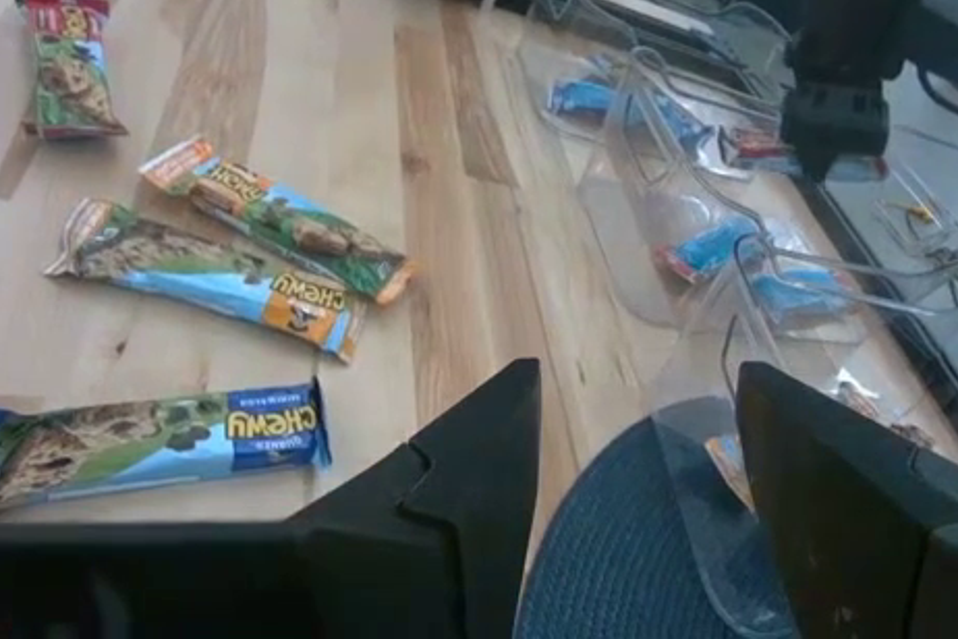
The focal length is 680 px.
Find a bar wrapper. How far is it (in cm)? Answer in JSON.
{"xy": [233, 193], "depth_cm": 33.4}
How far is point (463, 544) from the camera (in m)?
0.062
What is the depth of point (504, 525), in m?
0.079
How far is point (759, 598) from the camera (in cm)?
31.0
